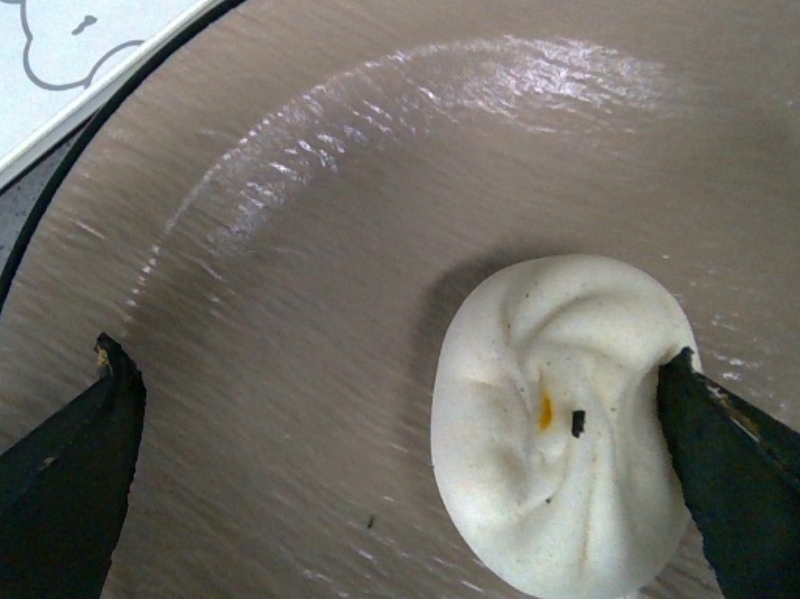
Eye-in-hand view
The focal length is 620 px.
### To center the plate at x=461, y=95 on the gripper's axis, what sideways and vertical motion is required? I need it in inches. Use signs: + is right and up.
(0.8, 1.1)

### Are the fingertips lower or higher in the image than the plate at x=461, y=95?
lower

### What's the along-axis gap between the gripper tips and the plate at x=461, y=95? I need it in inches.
2.9

